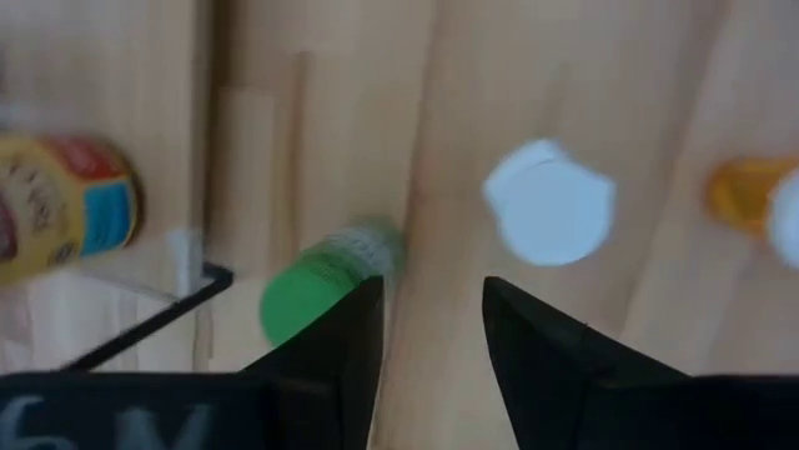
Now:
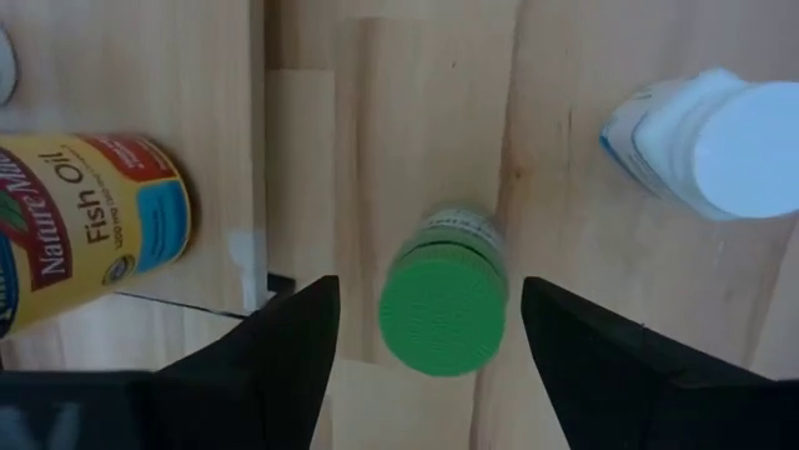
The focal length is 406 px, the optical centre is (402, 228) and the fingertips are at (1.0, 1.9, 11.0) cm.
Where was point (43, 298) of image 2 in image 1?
out of view
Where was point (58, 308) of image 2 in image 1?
[7, 282]
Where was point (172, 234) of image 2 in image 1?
[116, 227]
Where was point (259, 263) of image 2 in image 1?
[193, 256]
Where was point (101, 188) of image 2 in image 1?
[51, 186]
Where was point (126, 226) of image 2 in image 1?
[72, 219]
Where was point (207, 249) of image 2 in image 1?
[151, 240]
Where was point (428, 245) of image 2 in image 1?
[309, 257]
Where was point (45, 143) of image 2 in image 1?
[9, 145]
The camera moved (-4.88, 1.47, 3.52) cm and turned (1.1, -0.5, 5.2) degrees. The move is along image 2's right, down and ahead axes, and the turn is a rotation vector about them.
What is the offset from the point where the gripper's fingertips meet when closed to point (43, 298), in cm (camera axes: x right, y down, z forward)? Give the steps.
Match in image 1: out of view, so can't triangulate
Estimated depth: about 13.6 cm
Right of the camera: about -12.2 cm
Down from the camera: about 2.4 cm
Offset = (right, down, depth) - fingertips = (-12.2, 2.4, 13.6) - (1.0, 1.9, 11.0) = (-13.2, 0.5, 2.6) cm
Between the fingers? no
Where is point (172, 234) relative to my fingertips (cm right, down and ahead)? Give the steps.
Match in image 1: (116, 227)
Lens distortion: small
Corrected for the turn = (116, 227) rotated by (-1.1, 0.5, -5.2) degrees = (122, 260)
Parallax in x = 122 - 172 = -50 px
Pixels from centre = 122 - 402 = -280 px
Depth = (focal length * move right - pixels from centre * move ahead) / parallax = (406 * (-4.88) - (-280) * 3.52) / (-50) = (-1981.28 - (-985.6)) / (-50) = -995.68 / (-50) = 19.9 cm
Right of the camera = (x - centre x) * depth / focal length = (172 - 402) * 19.9 / 406 = -11.3 cm
Down from the camera = (y - centre y) * depth / focal length = (234 - 228) * 19.9 / 406 = 0.3 cm
Offset = (right, down, depth) - fingertips = (-11.3, 0.3, 19.9) - (1.0, 1.9, 11.0) = (-12.3, -1.6, 8.9) cm
Between the fingers? no
